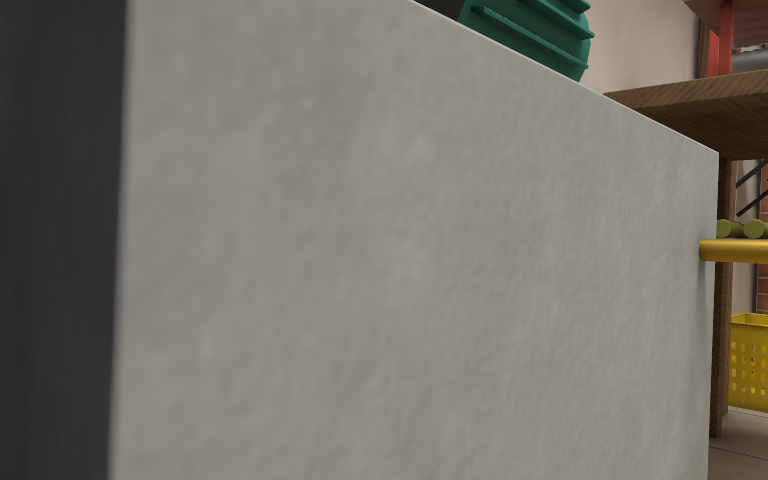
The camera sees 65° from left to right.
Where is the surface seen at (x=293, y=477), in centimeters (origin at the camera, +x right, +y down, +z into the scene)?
(-3.2, 8.5, 21.3)

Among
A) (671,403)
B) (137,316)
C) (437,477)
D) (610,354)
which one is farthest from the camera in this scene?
(671,403)

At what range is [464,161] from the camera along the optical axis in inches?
11.18

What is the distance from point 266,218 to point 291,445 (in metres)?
0.081

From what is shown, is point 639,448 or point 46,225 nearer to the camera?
point 46,225

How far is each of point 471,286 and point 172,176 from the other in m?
0.160

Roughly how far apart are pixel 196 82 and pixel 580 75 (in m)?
0.467

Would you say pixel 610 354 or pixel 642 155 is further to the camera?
pixel 642 155

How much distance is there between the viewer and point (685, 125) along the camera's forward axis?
4.046 ft

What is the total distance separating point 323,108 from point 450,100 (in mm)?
78

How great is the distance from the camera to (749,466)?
1411 mm

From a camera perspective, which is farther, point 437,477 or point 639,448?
point 639,448

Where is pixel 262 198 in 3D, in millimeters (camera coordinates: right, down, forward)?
(-41, -14, 200)

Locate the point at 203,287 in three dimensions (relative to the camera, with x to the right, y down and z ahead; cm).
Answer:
(-5.6, 1.5, 18.5)

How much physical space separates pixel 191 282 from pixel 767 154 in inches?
68.28

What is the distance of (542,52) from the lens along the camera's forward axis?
51.0 cm

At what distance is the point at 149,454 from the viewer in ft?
0.570

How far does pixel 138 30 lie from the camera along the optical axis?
168 millimetres

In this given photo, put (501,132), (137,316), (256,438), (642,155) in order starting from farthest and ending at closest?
(642,155) > (501,132) > (256,438) > (137,316)

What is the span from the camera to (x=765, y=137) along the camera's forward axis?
1325 millimetres

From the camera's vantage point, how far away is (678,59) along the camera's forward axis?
1777 millimetres

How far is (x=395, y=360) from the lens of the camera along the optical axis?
0.251m

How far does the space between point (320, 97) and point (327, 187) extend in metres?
0.033
